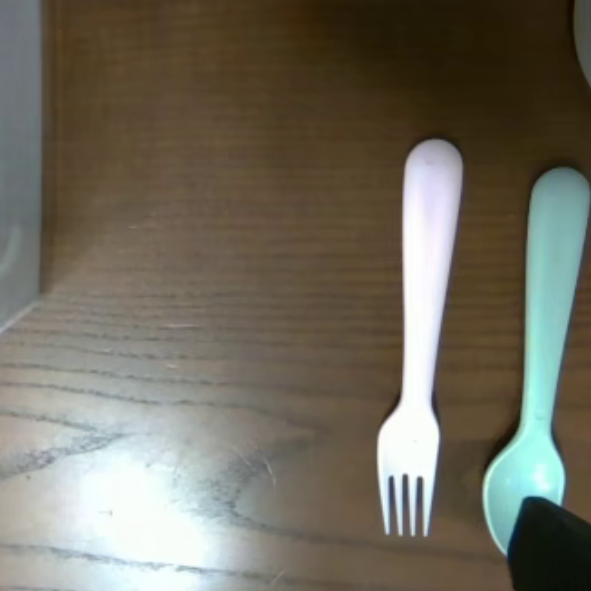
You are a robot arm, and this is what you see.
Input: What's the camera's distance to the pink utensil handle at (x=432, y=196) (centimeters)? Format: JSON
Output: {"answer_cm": 22.5}
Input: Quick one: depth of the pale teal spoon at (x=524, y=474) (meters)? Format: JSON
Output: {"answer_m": 0.244}
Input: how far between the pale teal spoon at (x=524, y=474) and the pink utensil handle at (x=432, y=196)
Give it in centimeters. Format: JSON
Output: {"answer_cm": 12.2}
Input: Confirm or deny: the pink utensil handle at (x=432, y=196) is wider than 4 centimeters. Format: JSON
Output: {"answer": false}
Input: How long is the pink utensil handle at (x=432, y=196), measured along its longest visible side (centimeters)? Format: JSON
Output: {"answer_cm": 10.4}
